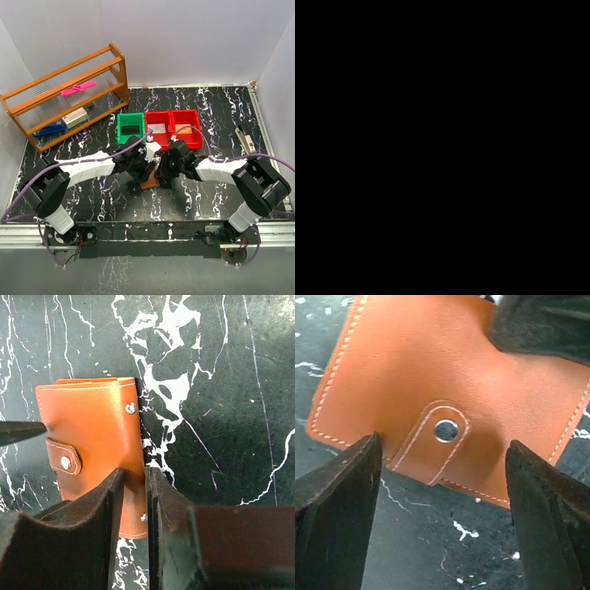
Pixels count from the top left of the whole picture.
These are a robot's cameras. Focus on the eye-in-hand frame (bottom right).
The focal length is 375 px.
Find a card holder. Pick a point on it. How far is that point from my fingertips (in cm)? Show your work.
Where the fingertips would meet: pixel (441, 448), depth ≈ 14.9 cm
Card holder: pixel (425, 371), depth ≈ 14.8 cm
Forward = object depth - fingertip depth = 14.8 - 14.9 = -0.1 cm
Right of the fingertips ≈ -0.6 cm
Down from the fingertips ≈ -3.1 cm
Straight-line distance = √(forward² + right² + down²) = √((-0.1)² + (-0.6)² + (-3.1)²) = 3.2 cm
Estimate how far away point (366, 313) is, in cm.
14.0
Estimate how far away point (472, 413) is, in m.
0.154
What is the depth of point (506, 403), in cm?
15.6
